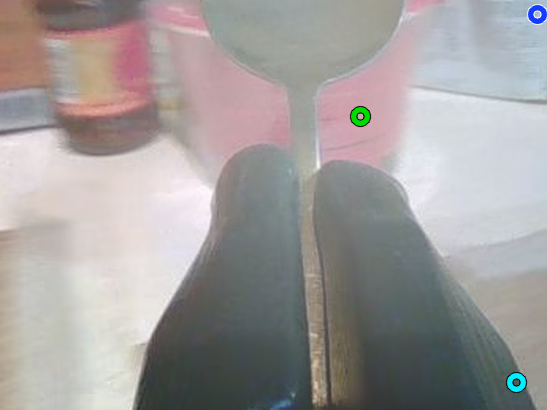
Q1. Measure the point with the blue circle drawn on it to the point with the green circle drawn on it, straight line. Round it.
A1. 14 cm

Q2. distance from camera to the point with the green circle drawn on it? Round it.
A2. 28 cm

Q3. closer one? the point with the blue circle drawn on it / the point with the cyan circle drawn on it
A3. The point with the cyan circle drawn on it

